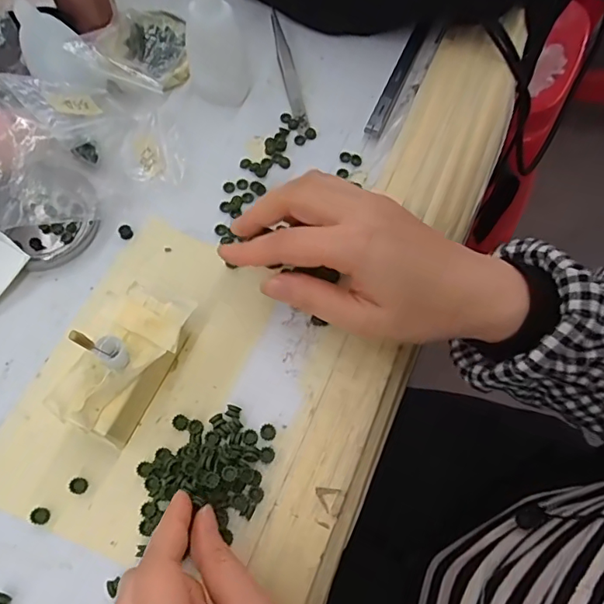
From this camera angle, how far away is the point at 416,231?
27.0 centimetres

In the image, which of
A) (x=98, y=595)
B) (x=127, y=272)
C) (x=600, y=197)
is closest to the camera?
(x=98, y=595)

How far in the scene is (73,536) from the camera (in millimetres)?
248

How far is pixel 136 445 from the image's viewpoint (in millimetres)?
269

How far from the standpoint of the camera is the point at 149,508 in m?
0.251

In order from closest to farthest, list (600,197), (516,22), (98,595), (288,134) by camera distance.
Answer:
1. (98,595)
2. (288,134)
3. (516,22)
4. (600,197)

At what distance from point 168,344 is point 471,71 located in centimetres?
31.3

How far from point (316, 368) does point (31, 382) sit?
0.562ft

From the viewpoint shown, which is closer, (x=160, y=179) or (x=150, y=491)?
(x=150, y=491)

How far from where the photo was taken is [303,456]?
270 mm

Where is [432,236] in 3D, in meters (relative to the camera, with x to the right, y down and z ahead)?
(0.070, -0.034, 0.273)

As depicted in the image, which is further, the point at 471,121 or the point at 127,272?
the point at 471,121

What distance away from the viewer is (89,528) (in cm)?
25.0

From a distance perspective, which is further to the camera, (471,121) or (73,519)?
(471,121)

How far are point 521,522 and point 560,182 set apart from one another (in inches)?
55.94

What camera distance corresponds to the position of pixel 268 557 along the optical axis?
24.6 centimetres

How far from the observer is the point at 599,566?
0.229 meters

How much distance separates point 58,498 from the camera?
0.257 meters

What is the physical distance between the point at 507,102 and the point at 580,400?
22.4cm

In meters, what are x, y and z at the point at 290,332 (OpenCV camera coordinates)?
(-0.007, 0.020, 0.304)

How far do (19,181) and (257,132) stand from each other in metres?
0.165

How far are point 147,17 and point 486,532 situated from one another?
46.4cm

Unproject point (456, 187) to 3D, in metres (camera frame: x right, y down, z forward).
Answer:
(0.104, -0.076, 0.351)
